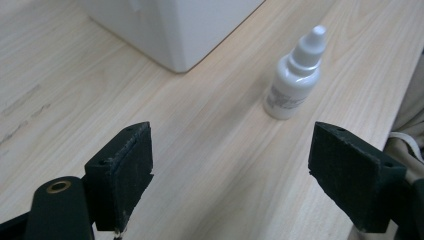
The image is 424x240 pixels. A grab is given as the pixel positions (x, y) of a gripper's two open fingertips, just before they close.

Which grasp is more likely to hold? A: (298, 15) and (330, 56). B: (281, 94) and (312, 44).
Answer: B

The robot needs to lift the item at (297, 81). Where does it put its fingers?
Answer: [[254, 68], [344, 67]]

